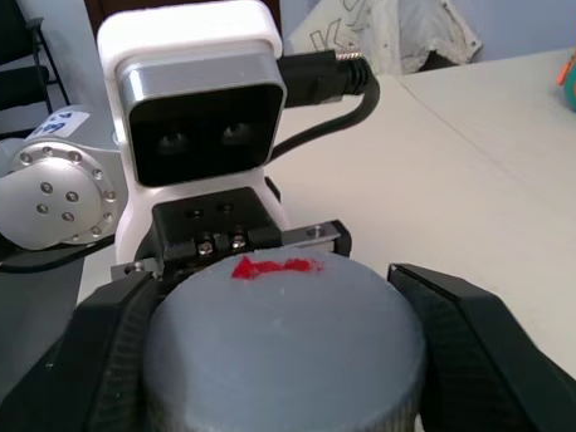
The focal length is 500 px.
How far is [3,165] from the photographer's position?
8.53 inches

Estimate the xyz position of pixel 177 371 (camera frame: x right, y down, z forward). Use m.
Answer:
(-0.017, 0.025, 0.077)

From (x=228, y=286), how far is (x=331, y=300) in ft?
0.062

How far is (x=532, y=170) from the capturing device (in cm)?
48.2

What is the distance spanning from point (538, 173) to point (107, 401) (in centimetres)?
48.6

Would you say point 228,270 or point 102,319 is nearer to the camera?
point 102,319

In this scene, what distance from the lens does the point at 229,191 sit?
16.2 centimetres

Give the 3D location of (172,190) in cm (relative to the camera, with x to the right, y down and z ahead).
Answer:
(-3.7, -0.8, 15.7)

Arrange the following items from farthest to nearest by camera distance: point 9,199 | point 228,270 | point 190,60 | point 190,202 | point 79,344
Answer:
point 9,199, point 190,202, point 190,60, point 228,270, point 79,344

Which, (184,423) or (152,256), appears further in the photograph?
(152,256)

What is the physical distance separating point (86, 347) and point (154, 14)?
8.8 cm

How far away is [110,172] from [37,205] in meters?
0.039

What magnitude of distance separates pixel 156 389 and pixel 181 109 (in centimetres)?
7.2

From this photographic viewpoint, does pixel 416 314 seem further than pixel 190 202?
No

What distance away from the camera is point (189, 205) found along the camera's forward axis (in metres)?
0.157

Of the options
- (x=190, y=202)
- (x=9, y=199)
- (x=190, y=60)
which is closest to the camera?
(x=190, y=60)

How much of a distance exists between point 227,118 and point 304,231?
0.163 feet

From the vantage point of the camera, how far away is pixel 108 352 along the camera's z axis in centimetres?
6.8

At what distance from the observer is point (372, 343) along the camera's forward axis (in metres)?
0.079

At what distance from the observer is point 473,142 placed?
0.533m

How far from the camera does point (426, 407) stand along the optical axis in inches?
3.42

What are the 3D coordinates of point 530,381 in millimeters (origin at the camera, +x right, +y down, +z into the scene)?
(31, 21, 66)

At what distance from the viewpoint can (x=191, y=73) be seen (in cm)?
12.0
